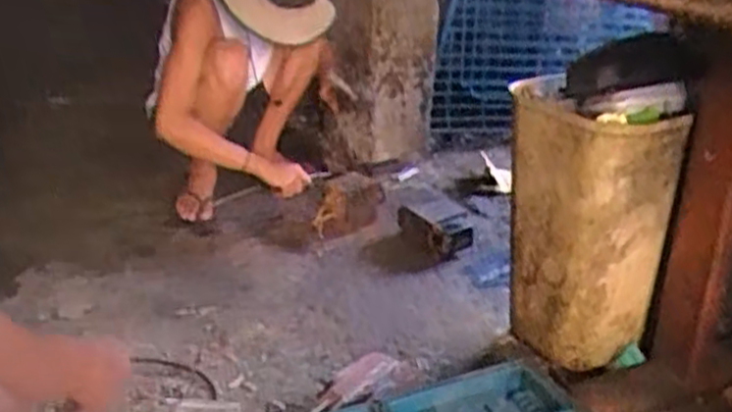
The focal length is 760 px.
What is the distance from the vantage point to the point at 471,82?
2.319 m

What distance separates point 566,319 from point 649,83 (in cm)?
42.5

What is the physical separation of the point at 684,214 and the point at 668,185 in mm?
64

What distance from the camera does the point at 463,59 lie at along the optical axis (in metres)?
2.255

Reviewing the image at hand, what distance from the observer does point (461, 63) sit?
225.8 centimetres

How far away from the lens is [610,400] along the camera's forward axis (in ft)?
4.145

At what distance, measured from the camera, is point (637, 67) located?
1.242 m

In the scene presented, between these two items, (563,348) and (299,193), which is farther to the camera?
(299,193)

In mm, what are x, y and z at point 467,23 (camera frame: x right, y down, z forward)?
(291, -524, 2180)

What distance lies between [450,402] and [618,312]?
34.8 cm

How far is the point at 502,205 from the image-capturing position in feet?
6.382

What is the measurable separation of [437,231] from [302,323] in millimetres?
464

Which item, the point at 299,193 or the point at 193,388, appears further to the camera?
the point at 299,193

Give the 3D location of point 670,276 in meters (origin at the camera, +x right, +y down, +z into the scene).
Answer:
(0.527, 0.121, 1.318)

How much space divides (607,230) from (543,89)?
0.272m

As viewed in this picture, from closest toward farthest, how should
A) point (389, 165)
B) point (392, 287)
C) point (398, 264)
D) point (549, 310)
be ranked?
1. point (549, 310)
2. point (392, 287)
3. point (398, 264)
4. point (389, 165)

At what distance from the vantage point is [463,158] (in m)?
2.191

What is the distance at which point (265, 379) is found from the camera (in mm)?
1362

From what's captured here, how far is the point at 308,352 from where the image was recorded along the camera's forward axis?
1.492 meters

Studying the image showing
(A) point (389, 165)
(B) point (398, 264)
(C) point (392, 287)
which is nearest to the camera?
(C) point (392, 287)

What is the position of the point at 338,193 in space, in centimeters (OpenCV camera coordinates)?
(-6.9, -3.0, 188.0)

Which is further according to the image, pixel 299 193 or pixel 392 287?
pixel 299 193

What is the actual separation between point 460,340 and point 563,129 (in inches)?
22.01
